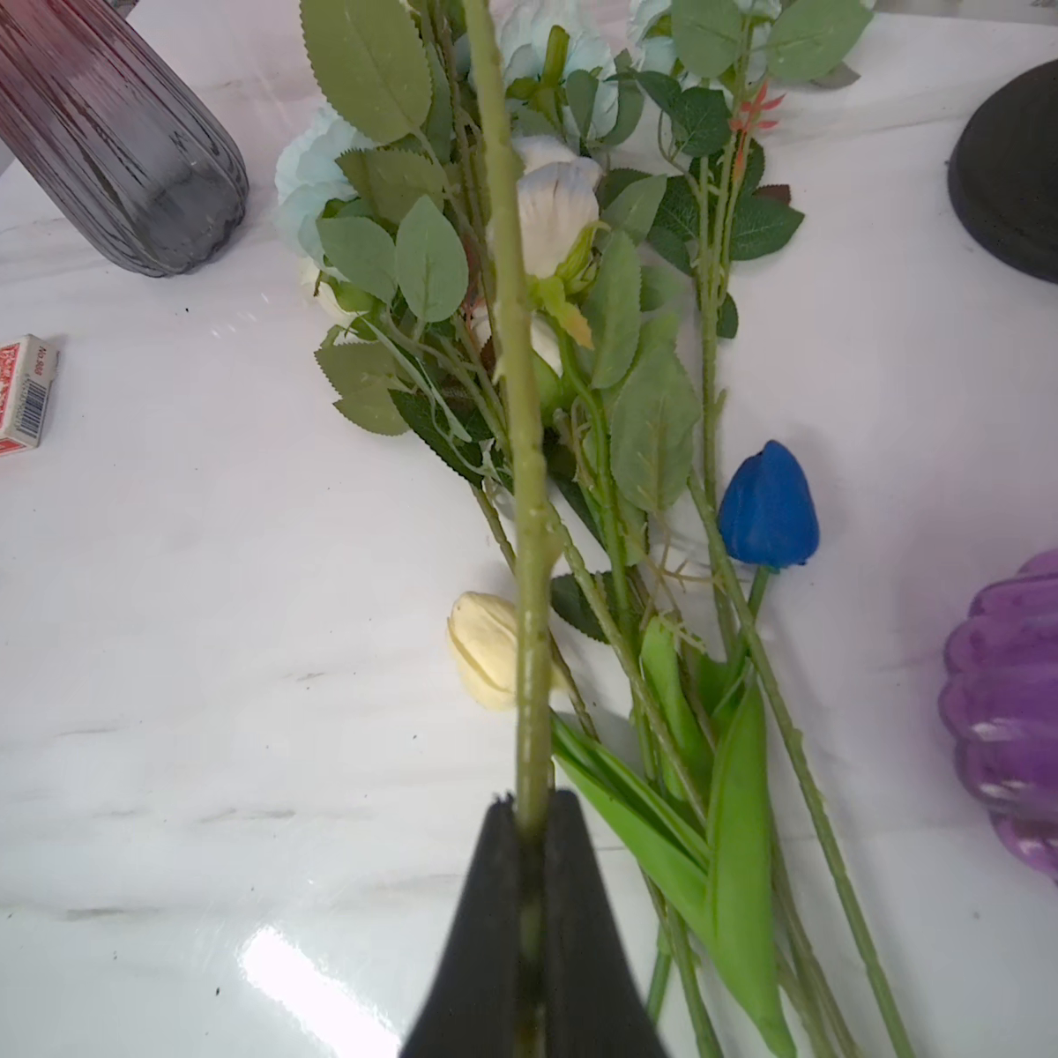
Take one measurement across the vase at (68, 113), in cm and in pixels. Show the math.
Actual span ~ 8.6 cm
Edges: (17, 157), (148, 46)
Apparent span = sqrt((148 - 17)**2 + (157 - 46)**2) = 172 px
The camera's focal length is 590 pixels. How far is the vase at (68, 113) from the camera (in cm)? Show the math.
Depth = focal length * actual span / apparent span = 590 * 8.6 / 172 = 29.5 cm
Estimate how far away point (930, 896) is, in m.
0.192
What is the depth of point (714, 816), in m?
0.186
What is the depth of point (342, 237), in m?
0.249
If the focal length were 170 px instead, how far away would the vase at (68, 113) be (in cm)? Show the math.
Depth = focal length * actual span / apparent span = 170 * 8.6 / 172 = 8.5 cm
